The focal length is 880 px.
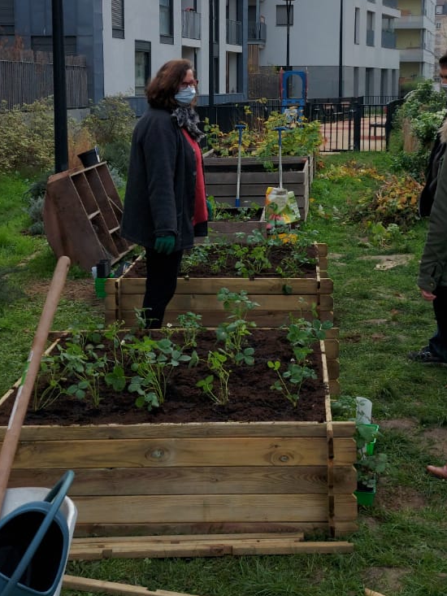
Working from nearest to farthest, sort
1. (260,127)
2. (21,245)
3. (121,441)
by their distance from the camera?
(121,441)
(21,245)
(260,127)

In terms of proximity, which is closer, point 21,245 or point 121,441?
point 121,441

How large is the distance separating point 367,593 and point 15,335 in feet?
13.0

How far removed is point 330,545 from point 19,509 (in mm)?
1799

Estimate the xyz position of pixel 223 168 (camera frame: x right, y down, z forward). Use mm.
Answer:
(4, -1658, 11248)

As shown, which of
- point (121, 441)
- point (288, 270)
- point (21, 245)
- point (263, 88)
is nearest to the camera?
point (121, 441)

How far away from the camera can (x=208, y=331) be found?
207 inches

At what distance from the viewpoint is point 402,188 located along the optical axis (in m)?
11.9

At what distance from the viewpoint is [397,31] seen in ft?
234

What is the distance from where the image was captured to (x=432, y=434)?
4.92m

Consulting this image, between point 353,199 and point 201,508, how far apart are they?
9.96 meters

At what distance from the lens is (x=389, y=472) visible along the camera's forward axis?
4404 mm

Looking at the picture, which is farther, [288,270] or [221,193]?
[221,193]

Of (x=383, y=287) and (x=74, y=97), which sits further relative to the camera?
(x=74, y=97)

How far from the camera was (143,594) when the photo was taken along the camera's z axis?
343 cm

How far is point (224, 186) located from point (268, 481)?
751 centimetres

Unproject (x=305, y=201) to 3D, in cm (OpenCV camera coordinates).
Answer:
(105, -125, 1133)

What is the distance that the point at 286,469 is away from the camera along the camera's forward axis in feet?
12.4

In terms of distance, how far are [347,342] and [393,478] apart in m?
2.25

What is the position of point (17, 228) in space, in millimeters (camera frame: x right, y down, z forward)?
(-2496, -851, 10828)

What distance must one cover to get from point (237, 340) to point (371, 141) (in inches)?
835

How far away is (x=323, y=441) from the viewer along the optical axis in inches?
147

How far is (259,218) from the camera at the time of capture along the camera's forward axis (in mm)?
10045
